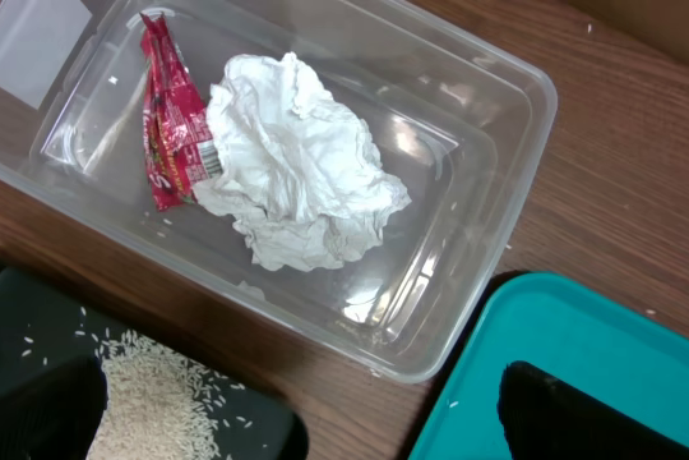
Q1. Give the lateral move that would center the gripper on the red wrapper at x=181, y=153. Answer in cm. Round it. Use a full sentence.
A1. In the left-right direction, the red wrapper at x=181, y=153 is displaced from the claw by 9 cm left.

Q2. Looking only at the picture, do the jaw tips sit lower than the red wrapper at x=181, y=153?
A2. Yes.

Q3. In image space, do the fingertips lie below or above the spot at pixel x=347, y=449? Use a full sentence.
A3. The fingertips appear above the spot at pixel x=347, y=449 in the photo.

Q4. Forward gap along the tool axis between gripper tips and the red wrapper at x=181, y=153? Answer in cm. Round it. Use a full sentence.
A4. The remaining forward travel before the fingers are even with the red wrapper at x=181, y=153 is 22 cm.

